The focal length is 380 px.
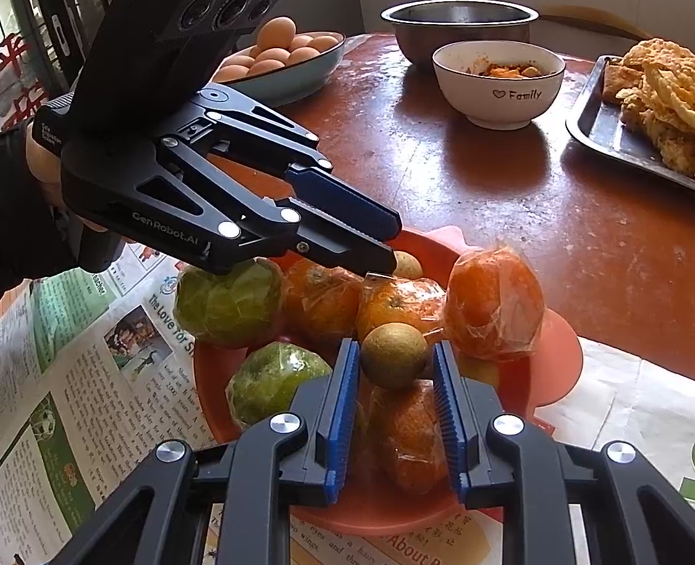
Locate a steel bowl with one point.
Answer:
(461, 25)

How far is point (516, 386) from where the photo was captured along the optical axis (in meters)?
0.129

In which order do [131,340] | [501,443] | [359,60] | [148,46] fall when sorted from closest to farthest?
[501,443] < [148,46] < [131,340] < [359,60]

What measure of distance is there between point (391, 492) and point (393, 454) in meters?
0.024

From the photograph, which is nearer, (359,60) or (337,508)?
(337,508)

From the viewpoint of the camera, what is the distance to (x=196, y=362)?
162 millimetres

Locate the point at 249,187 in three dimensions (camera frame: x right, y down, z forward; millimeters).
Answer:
(-81, -76, 295)

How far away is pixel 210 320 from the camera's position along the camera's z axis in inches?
5.68

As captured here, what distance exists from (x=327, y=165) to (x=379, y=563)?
18.1cm

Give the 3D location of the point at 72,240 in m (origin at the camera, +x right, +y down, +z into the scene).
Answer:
(-0.181, -0.023, 0.199)

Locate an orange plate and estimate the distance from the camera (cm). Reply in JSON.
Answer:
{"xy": [560, 352], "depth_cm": 13.0}

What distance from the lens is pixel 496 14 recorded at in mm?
377

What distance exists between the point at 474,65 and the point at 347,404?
13.42 inches

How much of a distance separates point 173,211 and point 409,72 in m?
0.390

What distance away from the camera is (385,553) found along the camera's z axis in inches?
4.68

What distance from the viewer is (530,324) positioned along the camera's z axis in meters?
0.115

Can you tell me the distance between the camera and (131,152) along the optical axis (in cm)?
12.5

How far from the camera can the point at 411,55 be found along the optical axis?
0.376 metres

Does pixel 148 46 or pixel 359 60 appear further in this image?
pixel 359 60
